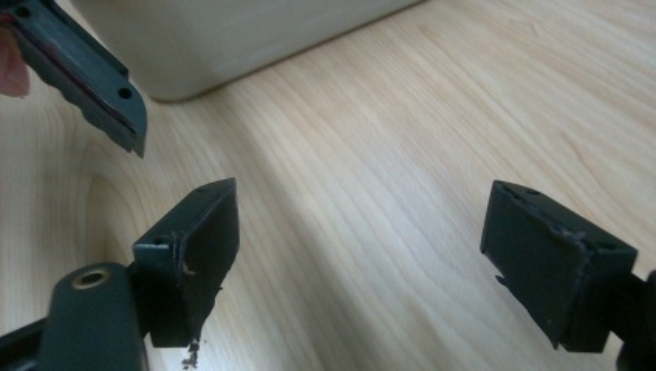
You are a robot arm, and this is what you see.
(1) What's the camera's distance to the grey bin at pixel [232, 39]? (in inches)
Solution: 7.4 inches
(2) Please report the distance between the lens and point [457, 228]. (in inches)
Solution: 5.9 inches
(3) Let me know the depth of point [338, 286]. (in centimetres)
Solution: 14.0 centimetres
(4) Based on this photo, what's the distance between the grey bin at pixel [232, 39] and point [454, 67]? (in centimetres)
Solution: 13.3 centimetres
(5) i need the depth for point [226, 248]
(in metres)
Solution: 0.085 metres
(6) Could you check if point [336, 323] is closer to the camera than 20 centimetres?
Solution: yes
